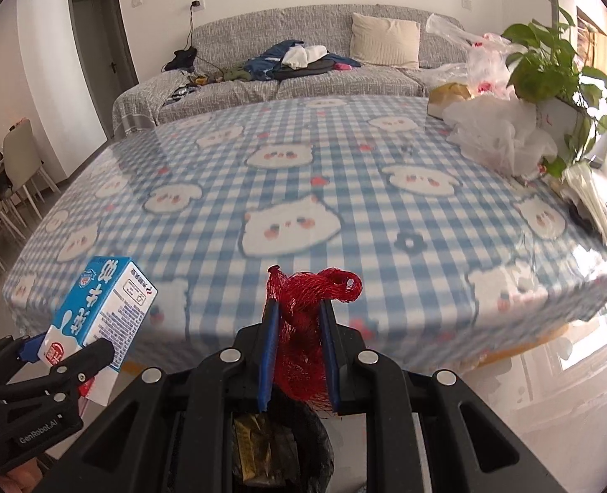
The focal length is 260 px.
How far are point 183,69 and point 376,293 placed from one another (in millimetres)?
1846

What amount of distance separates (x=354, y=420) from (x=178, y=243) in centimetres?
53.6

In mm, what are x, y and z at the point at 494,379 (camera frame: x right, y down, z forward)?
(531, 372, 496)

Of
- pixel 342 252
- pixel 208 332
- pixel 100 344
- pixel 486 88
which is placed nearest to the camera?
pixel 100 344

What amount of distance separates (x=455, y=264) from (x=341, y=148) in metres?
0.25

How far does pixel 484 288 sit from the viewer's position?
187 mm

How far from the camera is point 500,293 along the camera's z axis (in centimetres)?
18.0

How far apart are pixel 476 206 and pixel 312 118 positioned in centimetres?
35.8

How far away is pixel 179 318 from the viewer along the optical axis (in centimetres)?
19.9

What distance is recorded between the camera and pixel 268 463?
33.9 centimetres

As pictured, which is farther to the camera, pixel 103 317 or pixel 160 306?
pixel 160 306

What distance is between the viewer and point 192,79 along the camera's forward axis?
129.0 cm

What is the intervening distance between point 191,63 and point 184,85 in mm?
270

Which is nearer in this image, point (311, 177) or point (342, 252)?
point (342, 252)

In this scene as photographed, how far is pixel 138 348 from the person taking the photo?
0.24 meters

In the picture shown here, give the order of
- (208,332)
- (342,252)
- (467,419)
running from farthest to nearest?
(342,252), (208,332), (467,419)

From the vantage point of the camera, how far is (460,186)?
28.6cm

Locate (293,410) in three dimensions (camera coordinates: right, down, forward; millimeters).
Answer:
(-15, 243, 326)

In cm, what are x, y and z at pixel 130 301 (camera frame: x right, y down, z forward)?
(-12.7, 4.0, 15.5)

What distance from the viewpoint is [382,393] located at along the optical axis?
57 millimetres

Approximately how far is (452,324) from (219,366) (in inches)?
7.31

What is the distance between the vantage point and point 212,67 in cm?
131.8

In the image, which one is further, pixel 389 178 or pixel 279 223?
pixel 389 178
